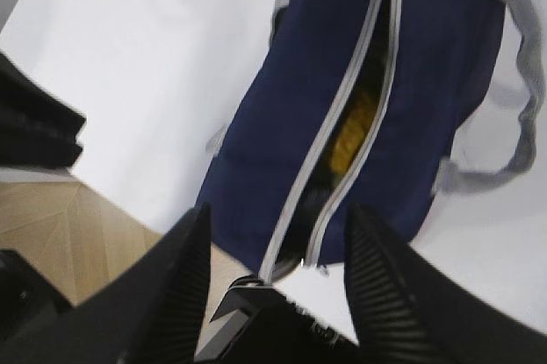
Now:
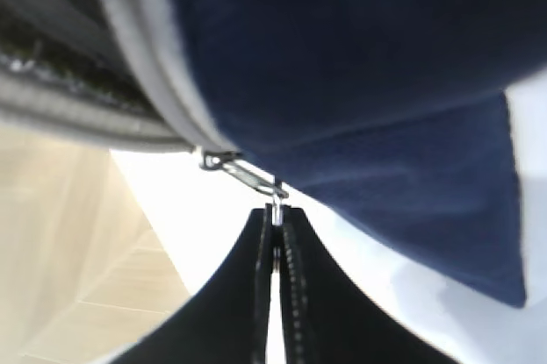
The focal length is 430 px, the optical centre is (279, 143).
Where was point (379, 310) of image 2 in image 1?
on the gripper
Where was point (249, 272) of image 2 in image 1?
on the gripper
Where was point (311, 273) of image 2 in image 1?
on the gripper
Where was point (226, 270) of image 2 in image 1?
on the gripper
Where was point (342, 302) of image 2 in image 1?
on the gripper
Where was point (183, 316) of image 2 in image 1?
on the gripper
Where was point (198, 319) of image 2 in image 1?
on the gripper
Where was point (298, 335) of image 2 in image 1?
on the gripper
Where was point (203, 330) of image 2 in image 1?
on the gripper
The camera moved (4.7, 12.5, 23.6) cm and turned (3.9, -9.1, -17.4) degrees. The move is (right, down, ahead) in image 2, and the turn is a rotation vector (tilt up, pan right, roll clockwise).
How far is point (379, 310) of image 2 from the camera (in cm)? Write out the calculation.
Same point in image 1: it moves with the camera, so can't triangulate
Depth by eye ≈ 7.2 cm
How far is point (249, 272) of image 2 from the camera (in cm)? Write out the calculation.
Same point in image 1: it moves with the camera, so can't triangulate
Depth by eye ≈ 8.4 cm
